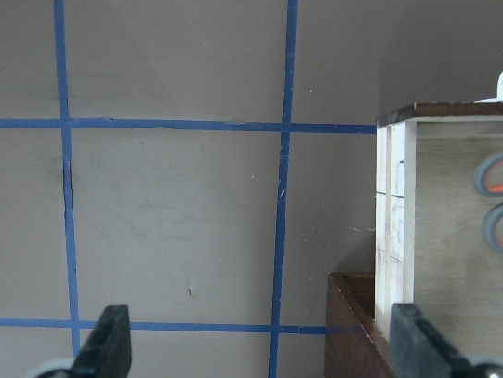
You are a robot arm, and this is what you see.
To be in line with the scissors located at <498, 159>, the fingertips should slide 0.210 metres right.
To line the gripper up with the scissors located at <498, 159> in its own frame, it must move 0.032 metres up.
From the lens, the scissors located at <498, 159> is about 0.363 metres away.
